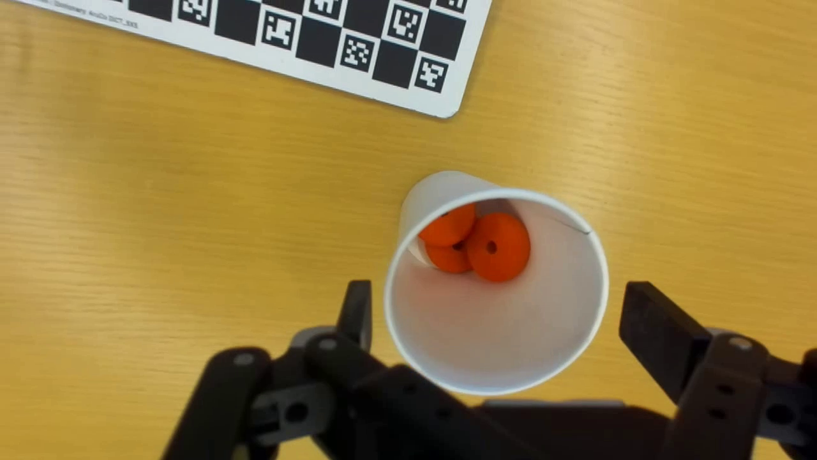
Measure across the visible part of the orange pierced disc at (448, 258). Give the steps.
Real size ~ 2.1 cm
Opposite edges: (430, 260), (467, 257)
Apparent size = sqrt((467 - 430)**2 + (260 - 257)**2) = 37 px
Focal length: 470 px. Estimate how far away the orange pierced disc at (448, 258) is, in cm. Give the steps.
Depth = focal length * real size / apparent size = 470 * 2.1 / 37 = 26.7 cm
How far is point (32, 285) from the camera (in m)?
0.27
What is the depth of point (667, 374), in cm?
13.2
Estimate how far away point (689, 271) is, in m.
0.31
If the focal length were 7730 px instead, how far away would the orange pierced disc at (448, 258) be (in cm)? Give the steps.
Depth = focal length * real size / apparent size = 7730 * 2.1 / 37 = 438.7 cm
